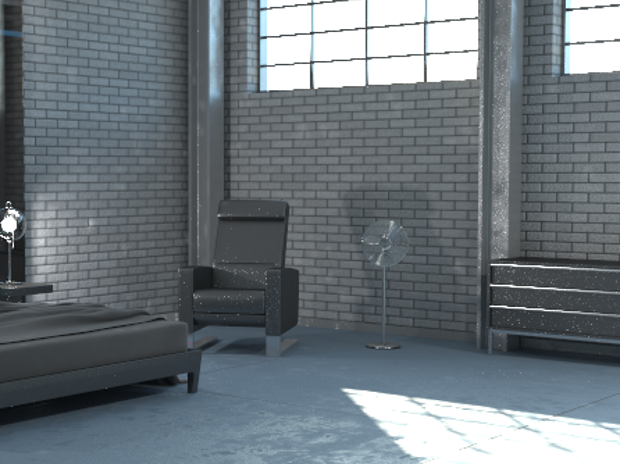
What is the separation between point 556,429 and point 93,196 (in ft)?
16.0

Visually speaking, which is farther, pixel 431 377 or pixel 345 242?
pixel 345 242

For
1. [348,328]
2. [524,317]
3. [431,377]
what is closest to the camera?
[431,377]

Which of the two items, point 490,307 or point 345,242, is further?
point 345,242

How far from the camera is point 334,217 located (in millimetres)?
10341

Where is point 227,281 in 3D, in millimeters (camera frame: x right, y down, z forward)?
(-628, 374, 9330)

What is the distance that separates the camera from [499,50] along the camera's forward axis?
9211mm

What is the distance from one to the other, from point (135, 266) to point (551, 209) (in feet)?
11.4

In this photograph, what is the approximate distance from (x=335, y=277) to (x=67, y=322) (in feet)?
12.6

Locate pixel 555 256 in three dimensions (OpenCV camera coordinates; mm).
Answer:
(1782, 180, 9258)

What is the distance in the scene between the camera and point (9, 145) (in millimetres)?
9024

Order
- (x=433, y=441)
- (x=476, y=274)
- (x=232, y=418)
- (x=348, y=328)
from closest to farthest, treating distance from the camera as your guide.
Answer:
(x=433, y=441) → (x=232, y=418) → (x=476, y=274) → (x=348, y=328)

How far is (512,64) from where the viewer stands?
9.10 metres

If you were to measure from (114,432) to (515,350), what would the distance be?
397 cm

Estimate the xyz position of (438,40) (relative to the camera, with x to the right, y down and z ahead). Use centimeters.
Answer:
(101, -152, 996)

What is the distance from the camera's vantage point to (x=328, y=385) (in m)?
7.60

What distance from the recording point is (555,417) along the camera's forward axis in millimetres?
6719

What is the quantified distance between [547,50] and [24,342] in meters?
4.74

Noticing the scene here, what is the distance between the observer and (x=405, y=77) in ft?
33.3

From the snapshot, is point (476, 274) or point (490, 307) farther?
point (476, 274)

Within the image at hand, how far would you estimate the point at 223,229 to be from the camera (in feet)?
31.1

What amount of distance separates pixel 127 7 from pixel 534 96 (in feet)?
11.2

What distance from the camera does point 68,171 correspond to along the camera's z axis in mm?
9744
